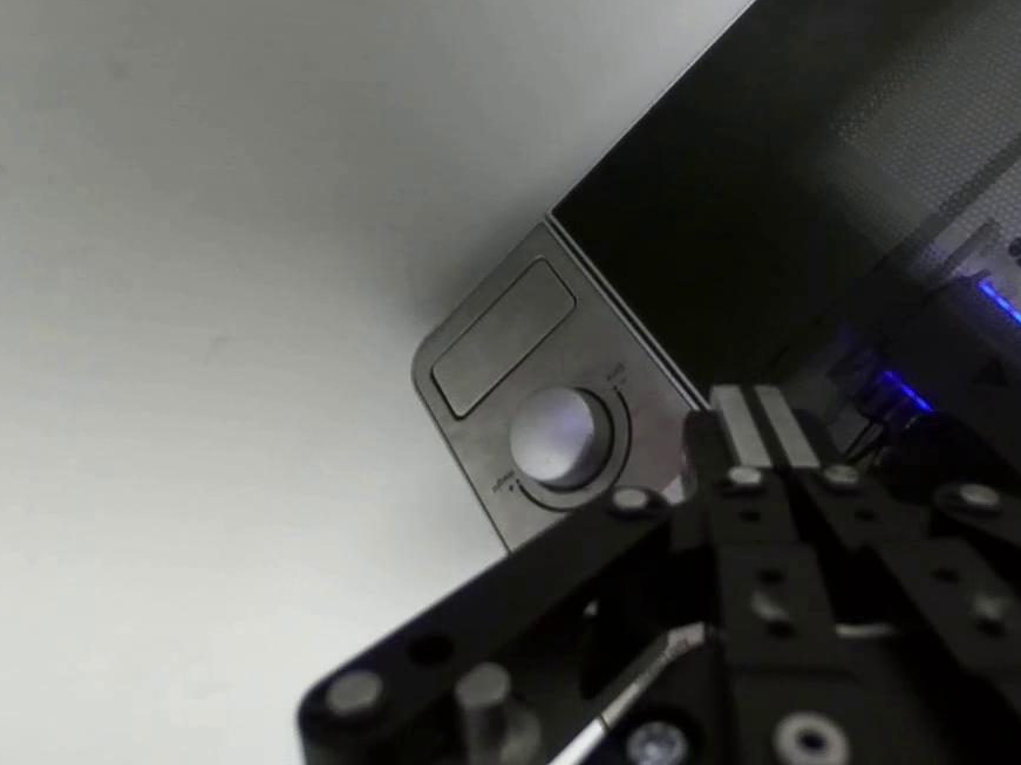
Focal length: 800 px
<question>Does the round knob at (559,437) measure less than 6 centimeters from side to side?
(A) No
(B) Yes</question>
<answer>B</answer>
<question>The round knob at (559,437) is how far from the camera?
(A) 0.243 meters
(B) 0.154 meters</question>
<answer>A</answer>
